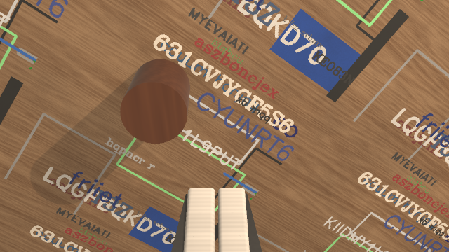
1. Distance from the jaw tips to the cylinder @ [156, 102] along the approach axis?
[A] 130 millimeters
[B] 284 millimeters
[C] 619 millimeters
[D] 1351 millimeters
A
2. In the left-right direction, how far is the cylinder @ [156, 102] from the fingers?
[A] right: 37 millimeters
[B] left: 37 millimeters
B
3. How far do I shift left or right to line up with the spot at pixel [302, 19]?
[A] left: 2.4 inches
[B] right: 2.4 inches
B
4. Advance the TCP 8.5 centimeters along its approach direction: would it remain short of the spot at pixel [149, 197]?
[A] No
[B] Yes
B
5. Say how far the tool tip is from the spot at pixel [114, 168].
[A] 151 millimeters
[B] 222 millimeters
B
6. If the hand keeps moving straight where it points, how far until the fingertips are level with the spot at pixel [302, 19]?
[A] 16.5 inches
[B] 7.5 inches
B
